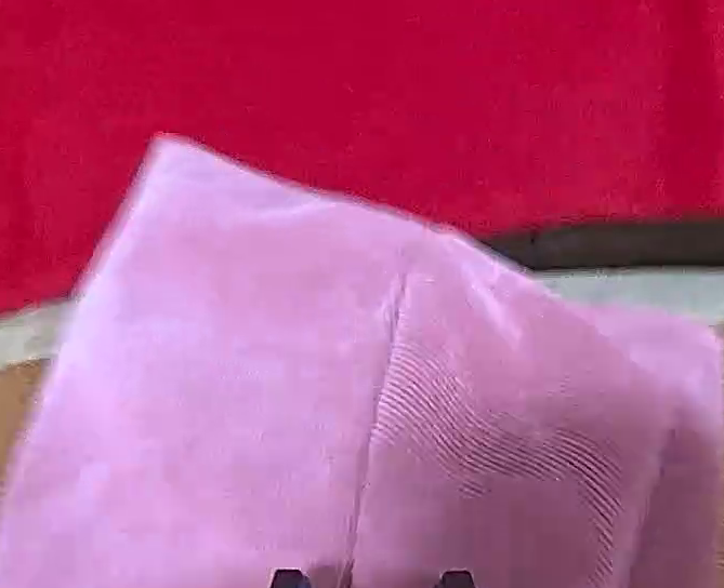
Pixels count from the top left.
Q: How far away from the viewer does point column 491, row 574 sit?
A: ~128 mm
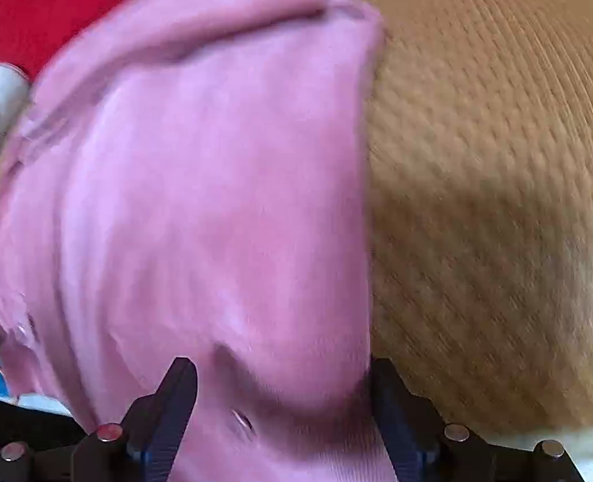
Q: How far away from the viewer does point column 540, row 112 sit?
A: ~114 mm
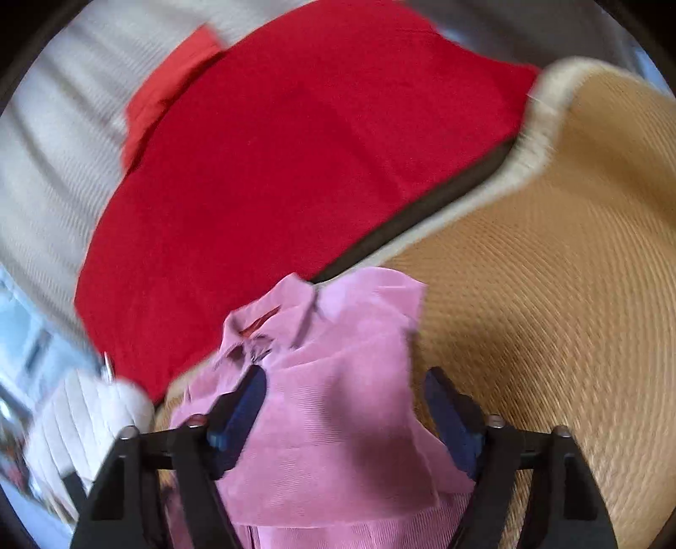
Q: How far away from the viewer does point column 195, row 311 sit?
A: ~462 mm
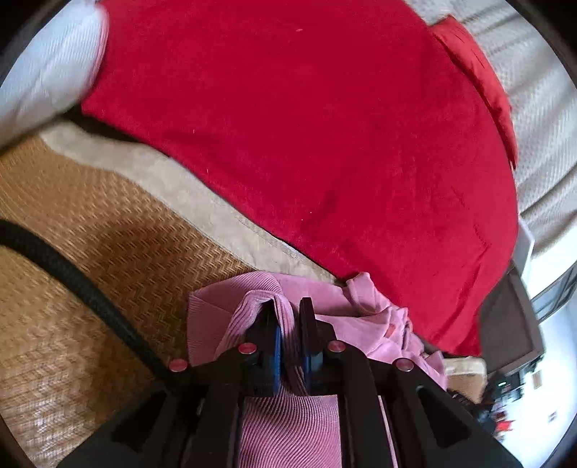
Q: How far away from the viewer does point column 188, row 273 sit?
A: ~161 mm
